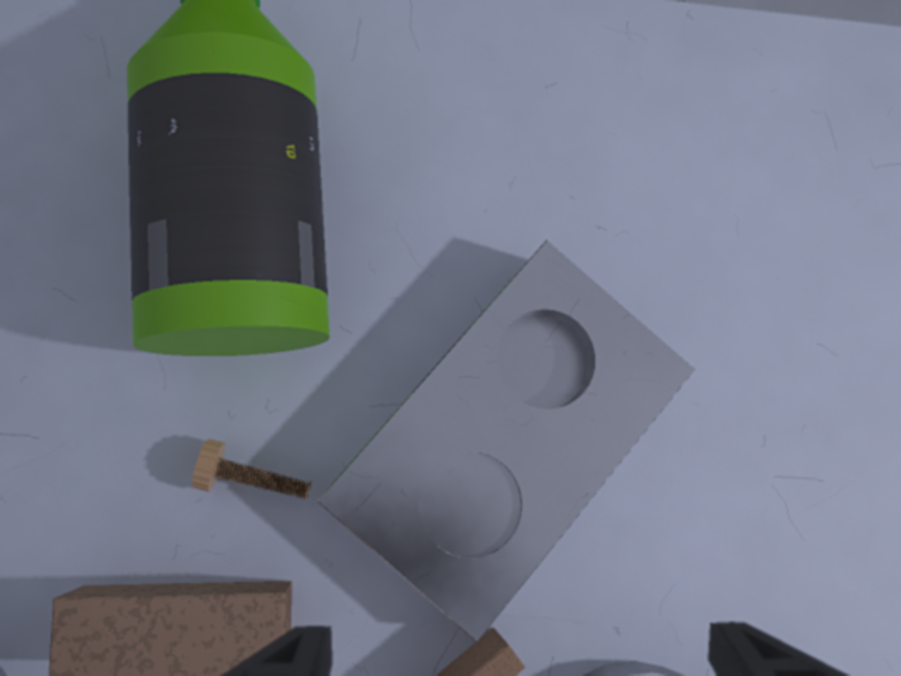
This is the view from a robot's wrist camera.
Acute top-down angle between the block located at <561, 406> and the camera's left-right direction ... 49 degrees
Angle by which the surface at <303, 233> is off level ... 54 degrees
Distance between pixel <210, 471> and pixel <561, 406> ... 5 in
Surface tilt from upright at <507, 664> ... 90 degrees
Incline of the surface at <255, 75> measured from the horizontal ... 25 degrees
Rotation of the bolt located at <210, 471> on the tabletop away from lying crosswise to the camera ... 15 degrees
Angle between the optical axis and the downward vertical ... 11 degrees
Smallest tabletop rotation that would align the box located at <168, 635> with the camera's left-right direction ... 0 degrees
